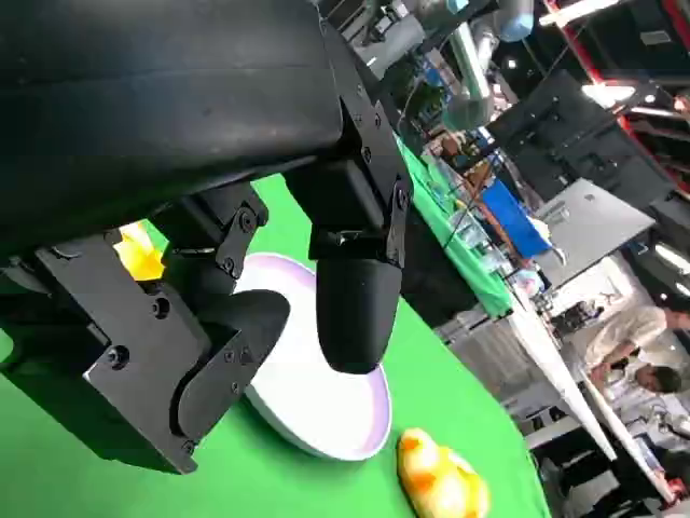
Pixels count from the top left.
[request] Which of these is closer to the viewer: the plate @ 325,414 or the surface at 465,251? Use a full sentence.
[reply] Depth-wise, of the plate @ 325,414 and the surface at 465,251, the nearer is the plate @ 325,414.
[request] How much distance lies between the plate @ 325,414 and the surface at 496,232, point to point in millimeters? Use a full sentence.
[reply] The estimated distance from the surface at 496,232 to the plate @ 325,414 is 943 millimeters.
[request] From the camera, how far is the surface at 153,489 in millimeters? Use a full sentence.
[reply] From where the picture was taken, the surface at 153,489 is about 206 millimeters away.
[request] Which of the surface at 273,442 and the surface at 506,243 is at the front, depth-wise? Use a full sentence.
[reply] Of the surface at 506,243 and the surface at 273,442, the one nearer the lens is the surface at 273,442.
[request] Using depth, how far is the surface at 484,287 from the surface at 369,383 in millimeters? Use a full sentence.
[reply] A string stretched from the surface at 484,287 to the surface at 369,383 would measure 798 millimeters.
